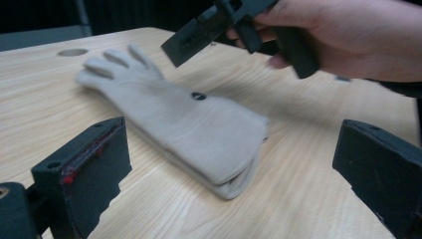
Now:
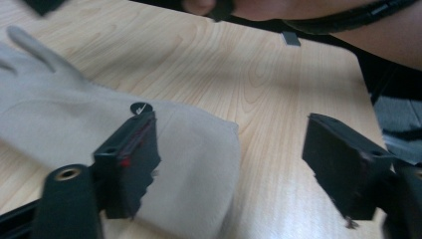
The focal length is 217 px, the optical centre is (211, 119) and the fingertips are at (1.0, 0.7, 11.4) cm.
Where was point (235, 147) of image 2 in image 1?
[262, 130]
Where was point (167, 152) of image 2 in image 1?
[209, 124]
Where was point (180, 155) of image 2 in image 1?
[219, 128]
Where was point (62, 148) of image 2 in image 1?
[141, 113]
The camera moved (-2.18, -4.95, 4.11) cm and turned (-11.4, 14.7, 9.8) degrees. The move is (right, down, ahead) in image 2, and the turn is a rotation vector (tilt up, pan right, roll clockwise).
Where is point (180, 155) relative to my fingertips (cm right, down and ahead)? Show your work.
In image 1: (219, 128)
Lens distortion: small
Corrected for the turn = (219, 128) rotated by (11.4, -14.7, -9.8) degrees = (160, 88)
Parallax in y = 88 - 155 = -67 px
Pixels from centre = 88 - 119 = -31 px
Depth = (focal length · move down - pixels from centre · move ahead) / parallax = (217 · (-4.95) - (-31) · 4.11) / (-67) = (-1074.15 - (-127.41)) / (-67) = -946.74 / (-67) = 14.1 cm
Right of the camera = (x - centre x) · depth / focal length = (180 - 211) · 14.1 / 217 = -2.0 cm
Down from the camera = (y - centre y) · depth / focal length = (155 - 119) · 14.1 / 217 = 2.3 cm
From the fingertips = (right, down, depth) - fingertips = (-2.0, 2.3, 14.1) - (1.0, 0.7, 11.4) = (-3.0, 1.6, 2.7) cm
Between the fingers? no
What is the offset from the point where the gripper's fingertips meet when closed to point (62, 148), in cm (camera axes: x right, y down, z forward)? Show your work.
In image 1: (141, 113)
Lens distortion: small
Corrected for the turn = (141, 113) rotated by (11.4, -14.7, -9.8) degrees = (66, 85)
Parallax in y = 85 - 148 = -63 px
Pixels from centre = 85 - 119 = -34 px
Depth = (focal length · move down - pixels from centre · move ahead) / parallax = (217 · (-4.95) - (-34) · 4.11) / (-63) = (-1074.15 - (-139.74)) / (-63) = -934.41 / (-63) = 14.8 cm
Right of the camera = (x - centre x) · depth / focal length = (62 - 211) · 14.8 / 217 = -10.2 cm
Down from the camera = (y - centre y) · depth / focal length = (148 - 119) · 14.8 / 217 = 2.0 cm
From the fingertips = (right, down, depth) - fingertips = (-10.2, 2.0, 14.8) - (1.0, 0.7, 11.4) = (-11.2, 1.3, 3.4) cm
Between the fingers? no
